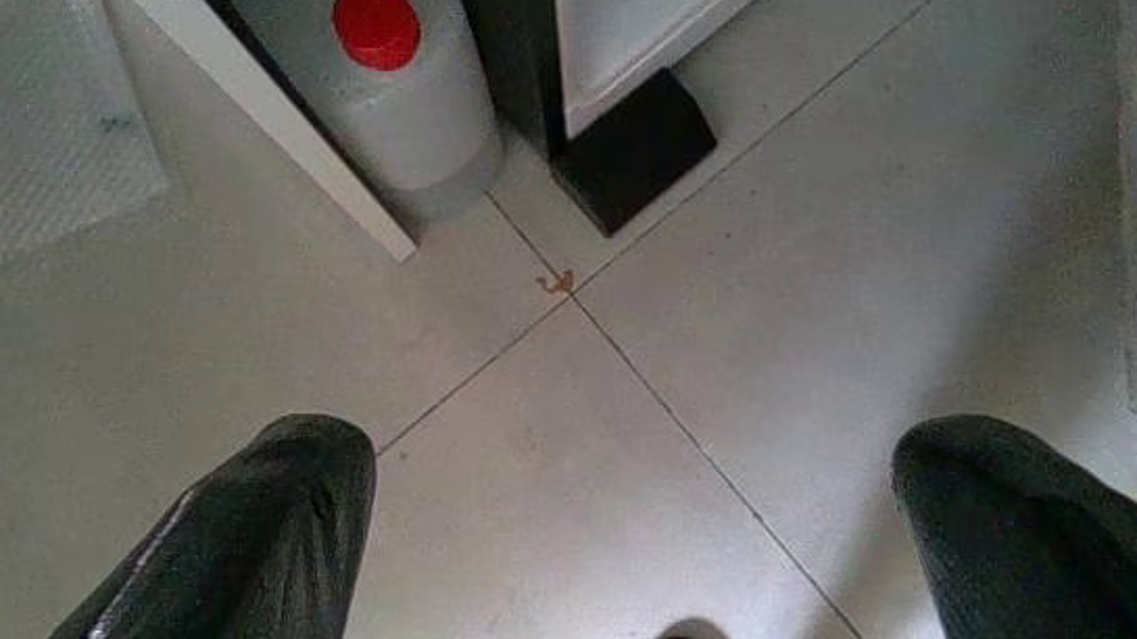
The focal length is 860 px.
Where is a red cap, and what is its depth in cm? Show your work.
Position in the image: (382, 51)
Edges: (340, 43), (413, 6)
Size in pixels = √((413 − 340)² + (43 − 6)²) = 82 px
Real size ≈ 4.3 cm
Distance from the camera = focal length × real size ÷ size in pixels = 860 × 4.3 ÷ 82 = 45.1 cm
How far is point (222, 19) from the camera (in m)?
0.31
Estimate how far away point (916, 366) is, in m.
0.65
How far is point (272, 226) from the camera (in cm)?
66.3
